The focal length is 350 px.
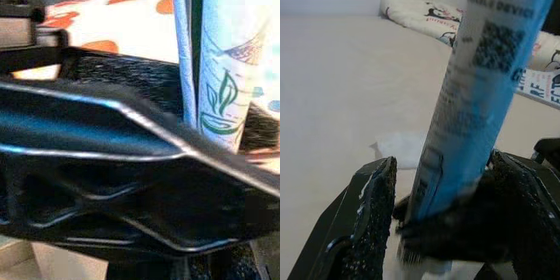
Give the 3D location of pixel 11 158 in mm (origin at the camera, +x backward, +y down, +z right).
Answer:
(-55, 3, -20)

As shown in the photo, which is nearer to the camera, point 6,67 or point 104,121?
point 104,121

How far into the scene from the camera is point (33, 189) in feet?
0.192

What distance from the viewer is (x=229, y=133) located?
0.065 m

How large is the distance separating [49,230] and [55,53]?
7.8cm

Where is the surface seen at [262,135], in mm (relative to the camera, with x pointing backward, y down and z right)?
(-94, -1, 34)

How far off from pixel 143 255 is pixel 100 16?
377mm

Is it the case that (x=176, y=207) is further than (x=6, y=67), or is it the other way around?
(x=6, y=67)

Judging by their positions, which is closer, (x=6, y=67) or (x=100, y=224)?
(x=100, y=224)

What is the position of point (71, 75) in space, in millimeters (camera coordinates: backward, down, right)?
(-122, -22, -23)

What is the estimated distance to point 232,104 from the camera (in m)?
0.062

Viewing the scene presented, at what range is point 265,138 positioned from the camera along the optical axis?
9.4cm

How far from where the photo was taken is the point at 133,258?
65 mm

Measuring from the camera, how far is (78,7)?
1.424 feet

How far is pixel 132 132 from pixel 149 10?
1.176ft

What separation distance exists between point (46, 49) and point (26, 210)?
74 millimetres

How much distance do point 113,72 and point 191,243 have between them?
70 millimetres

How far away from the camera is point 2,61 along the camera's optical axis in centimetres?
10.7

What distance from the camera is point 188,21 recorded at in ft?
0.199

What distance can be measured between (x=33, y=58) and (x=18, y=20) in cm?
1.3

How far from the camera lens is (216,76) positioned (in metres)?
0.061
